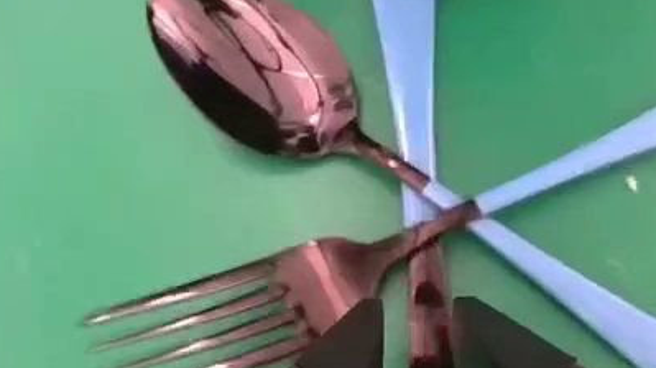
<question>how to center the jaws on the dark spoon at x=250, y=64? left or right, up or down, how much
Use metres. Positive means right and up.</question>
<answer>[-0.044, 0.049]</answer>
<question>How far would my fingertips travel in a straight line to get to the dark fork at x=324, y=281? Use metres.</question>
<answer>0.034</answer>
